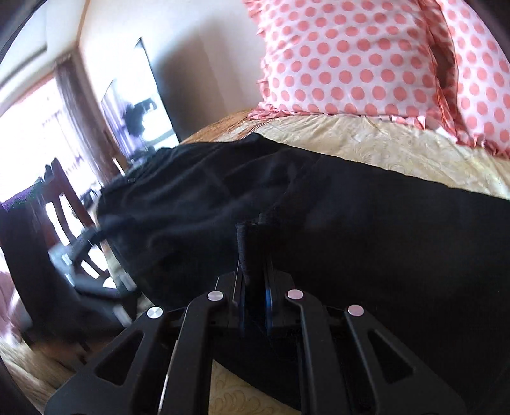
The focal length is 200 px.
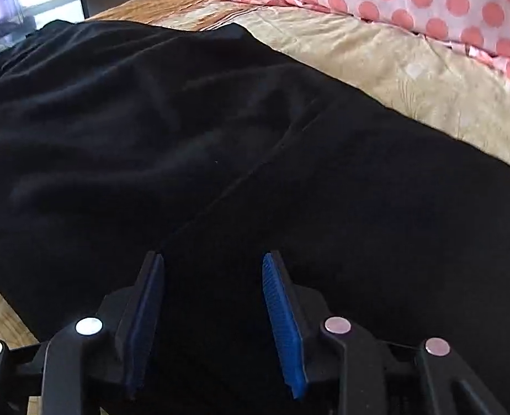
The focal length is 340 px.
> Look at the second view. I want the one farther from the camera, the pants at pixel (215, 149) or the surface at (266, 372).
pants at pixel (215, 149)
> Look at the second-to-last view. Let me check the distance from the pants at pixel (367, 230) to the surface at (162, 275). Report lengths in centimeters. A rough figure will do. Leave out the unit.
16
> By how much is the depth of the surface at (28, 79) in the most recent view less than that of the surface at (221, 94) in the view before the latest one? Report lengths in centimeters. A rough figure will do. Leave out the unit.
46
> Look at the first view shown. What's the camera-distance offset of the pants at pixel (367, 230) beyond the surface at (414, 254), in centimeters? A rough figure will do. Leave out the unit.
3
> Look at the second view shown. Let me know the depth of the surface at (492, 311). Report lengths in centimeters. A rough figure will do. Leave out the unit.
11
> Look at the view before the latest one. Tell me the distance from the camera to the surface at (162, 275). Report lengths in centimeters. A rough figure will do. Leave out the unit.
14
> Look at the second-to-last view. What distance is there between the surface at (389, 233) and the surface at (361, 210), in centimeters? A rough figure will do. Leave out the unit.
3
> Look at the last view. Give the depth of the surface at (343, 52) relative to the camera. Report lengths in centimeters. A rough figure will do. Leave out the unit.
28
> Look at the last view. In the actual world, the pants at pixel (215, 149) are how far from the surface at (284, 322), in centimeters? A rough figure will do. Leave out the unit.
11
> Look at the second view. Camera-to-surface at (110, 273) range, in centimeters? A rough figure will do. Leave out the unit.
12
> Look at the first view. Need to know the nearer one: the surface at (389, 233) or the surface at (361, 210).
surface at (389, 233)
